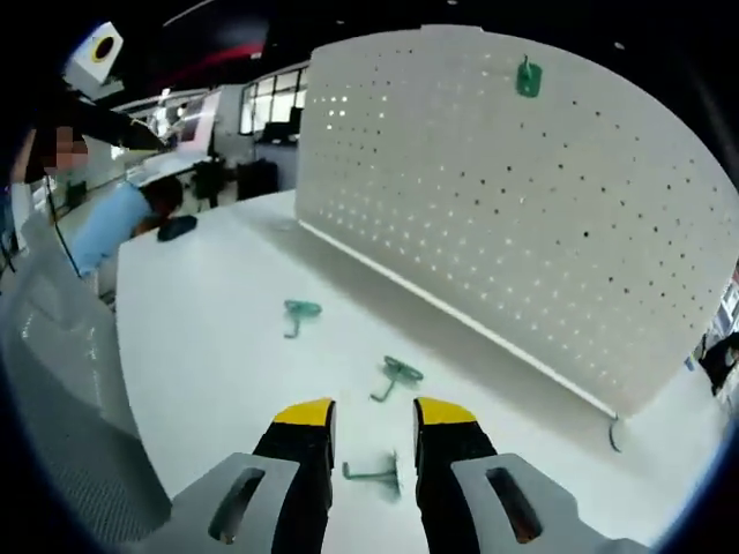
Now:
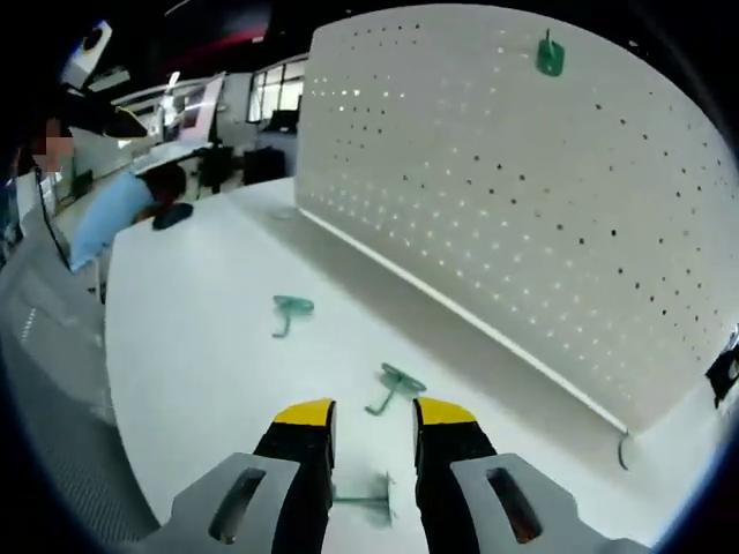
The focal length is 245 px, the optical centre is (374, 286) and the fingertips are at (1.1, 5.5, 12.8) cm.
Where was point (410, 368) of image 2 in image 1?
[409, 360]
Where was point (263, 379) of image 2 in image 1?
[276, 375]
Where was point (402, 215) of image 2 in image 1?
[397, 226]
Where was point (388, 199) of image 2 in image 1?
[383, 211]
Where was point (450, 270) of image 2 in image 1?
[442, 274]
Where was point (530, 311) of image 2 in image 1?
[514, 307]
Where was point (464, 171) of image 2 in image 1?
[452, 185]
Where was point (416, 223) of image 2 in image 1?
[409, 233]
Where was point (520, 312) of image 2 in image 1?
[506, 309]
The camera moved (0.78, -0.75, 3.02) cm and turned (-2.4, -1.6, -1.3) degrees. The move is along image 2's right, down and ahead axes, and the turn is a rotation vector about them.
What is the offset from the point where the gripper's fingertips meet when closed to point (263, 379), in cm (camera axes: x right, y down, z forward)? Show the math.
In image 1: (276, 375)
Lens distortion: too large to triangulate
Depth by eye ≈ 18.4 cm
Right of the camera ≈ -9.4 cm
Down from the camera ≈ 8.0 cm
Offset = (right, down, depth) − fingertips = (-9.4, 8.0, 18.4) − (1.1, 5.5, 12.8) = (-10.5, 2.5, 5.6) cm
Between the fingers? no
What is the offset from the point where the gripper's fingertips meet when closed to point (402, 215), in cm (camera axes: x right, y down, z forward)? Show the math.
In image 1: (397, 226)
Lens distortion: small
Corrected for the turn = (397, 226) rotated by (2.4, 1.6, 1.3) degrees = (406, 215)
Shift in x = 406 − 402 = 4 px, too small to triangulate
Depth by eye ≈ 29.4 cm
Right of the camera ≈ 3.5 cm
Down from the camera ≈ -8.8 cm
Offset = (right, down, depth) − fingertips = (3.5, -8.8, 29.4) − (1.1, 5.5, 12.8) = (2.4, -14.3, 16.6) cm
Between the fingers? no
